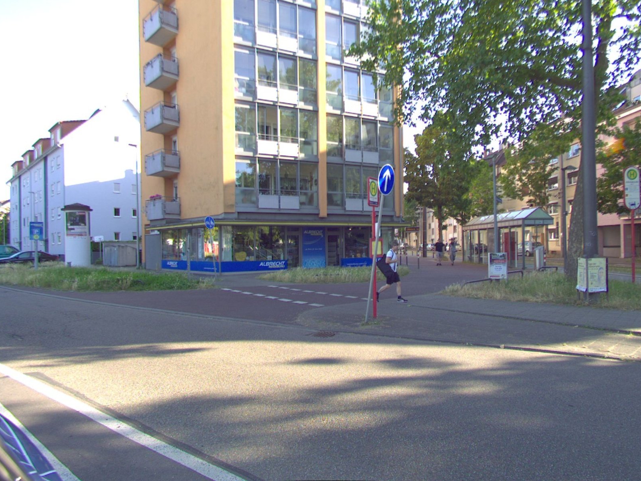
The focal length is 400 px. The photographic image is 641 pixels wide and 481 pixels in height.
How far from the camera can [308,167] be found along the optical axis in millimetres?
22936

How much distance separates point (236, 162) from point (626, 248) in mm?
33512

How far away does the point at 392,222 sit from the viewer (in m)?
23.9

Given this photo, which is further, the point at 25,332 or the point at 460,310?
the point at 460,310

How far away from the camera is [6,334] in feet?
25.1

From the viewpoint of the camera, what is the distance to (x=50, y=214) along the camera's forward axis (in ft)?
156

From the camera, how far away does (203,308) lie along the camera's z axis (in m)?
10.8

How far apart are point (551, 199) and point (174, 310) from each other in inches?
1771

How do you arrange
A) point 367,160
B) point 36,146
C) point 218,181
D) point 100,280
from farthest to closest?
1. point 36,146
2. point 367,160
3. point 218,181
4. point 100,280

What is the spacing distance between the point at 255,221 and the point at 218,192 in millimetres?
2577

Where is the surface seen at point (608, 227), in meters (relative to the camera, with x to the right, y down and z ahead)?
(27.68, -1.26, 37.55)

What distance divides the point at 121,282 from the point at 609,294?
1589 cm

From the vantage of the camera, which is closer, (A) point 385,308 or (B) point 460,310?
(B) point 460,310

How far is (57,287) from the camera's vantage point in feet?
53.5

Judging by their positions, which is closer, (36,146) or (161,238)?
(161,238)

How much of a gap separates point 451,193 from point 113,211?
37320 mm

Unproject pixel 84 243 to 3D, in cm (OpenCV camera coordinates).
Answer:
(-1465, 21, 2528)

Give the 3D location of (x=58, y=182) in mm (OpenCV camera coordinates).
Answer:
(-29096, -6257, 45265)

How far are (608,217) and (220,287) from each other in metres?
35.8

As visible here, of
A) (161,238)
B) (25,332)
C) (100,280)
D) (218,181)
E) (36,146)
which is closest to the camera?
(25,332)

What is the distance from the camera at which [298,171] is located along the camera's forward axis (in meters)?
21.6

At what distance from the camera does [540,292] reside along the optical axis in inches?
452

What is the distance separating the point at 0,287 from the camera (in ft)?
59.8
